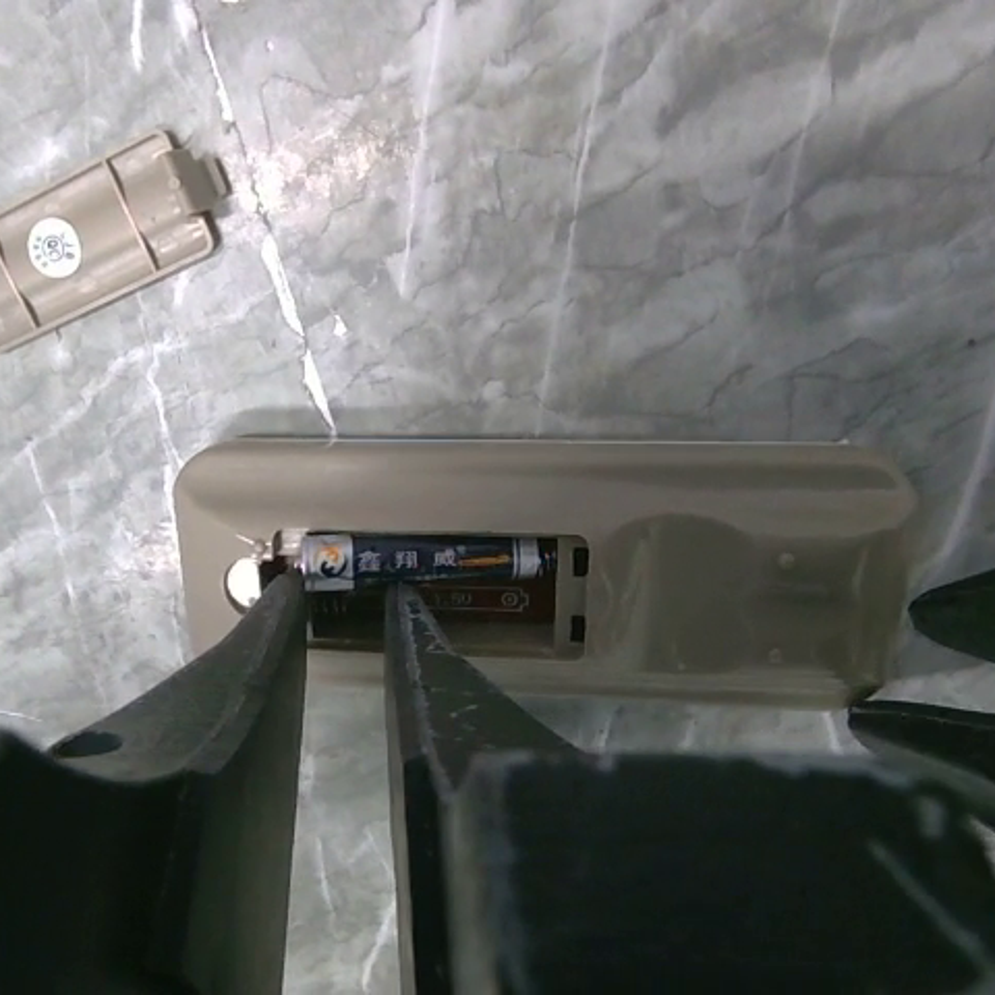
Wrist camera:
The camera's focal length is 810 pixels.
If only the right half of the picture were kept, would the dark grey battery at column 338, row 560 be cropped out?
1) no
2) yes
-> 2
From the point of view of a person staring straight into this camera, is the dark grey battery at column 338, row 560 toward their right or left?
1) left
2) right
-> 2
